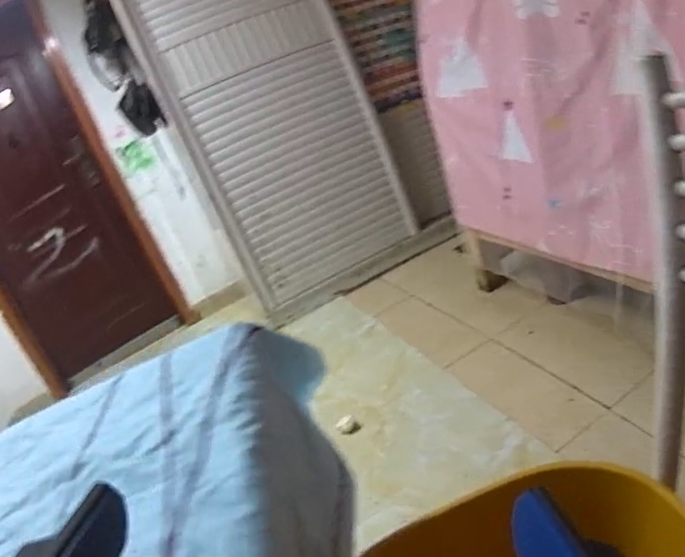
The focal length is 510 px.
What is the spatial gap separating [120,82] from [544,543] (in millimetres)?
2116

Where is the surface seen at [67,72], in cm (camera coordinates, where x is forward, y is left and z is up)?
(208.6, 129.1, 104.8)

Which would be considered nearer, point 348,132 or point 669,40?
point 669,40

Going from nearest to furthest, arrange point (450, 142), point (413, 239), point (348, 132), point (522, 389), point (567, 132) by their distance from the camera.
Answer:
point (567, 132) → point (522, 389) → point (450, 142) → point (348, 132) → point (413, 239)

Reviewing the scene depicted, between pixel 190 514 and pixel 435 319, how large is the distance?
1617 millimetres

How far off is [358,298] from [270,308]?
368 mm

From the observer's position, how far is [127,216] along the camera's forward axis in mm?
2378

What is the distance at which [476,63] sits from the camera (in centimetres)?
135.2

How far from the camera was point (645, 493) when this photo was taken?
0.239m

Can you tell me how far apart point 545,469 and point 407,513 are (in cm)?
87.5

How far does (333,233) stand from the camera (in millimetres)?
2155

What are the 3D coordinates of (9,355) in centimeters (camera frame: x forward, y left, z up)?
(226.5, 174.2, -34.5)

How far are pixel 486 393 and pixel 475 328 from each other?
1.072ft

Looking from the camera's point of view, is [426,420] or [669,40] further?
[426,420]

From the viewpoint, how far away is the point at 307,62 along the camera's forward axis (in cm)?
194.1

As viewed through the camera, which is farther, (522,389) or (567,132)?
(522,389)

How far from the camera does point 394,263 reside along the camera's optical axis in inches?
89.58

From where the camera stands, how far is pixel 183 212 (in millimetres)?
2478

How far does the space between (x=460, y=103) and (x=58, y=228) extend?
1954 millimetres

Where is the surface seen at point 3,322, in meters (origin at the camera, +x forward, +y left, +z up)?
(2.216, 1.728, -0.164)

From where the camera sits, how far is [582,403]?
1149 millimetres

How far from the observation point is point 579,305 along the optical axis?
1454 millimetres

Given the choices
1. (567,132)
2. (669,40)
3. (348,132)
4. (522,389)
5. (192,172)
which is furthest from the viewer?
(348,132)
